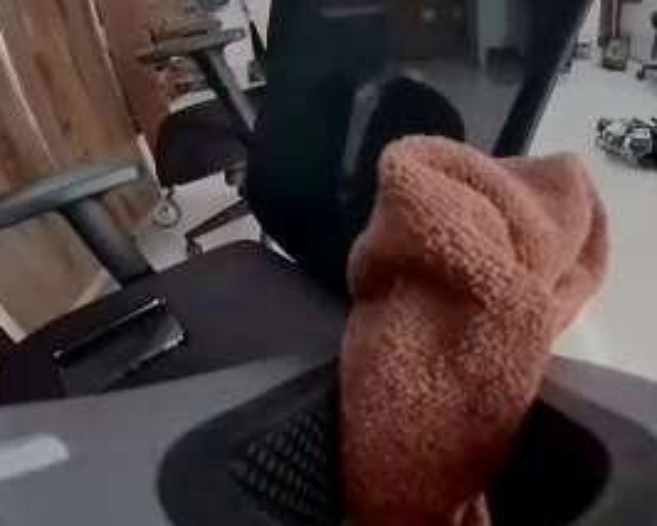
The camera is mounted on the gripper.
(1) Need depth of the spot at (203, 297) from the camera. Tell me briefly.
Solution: Roughly 557 millimeters from the viewpoint.
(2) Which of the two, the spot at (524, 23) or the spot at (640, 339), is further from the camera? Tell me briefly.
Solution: My answer is the spot at (640, 339).
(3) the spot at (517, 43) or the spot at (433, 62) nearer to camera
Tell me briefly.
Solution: Looks like the spot at (517, 43).
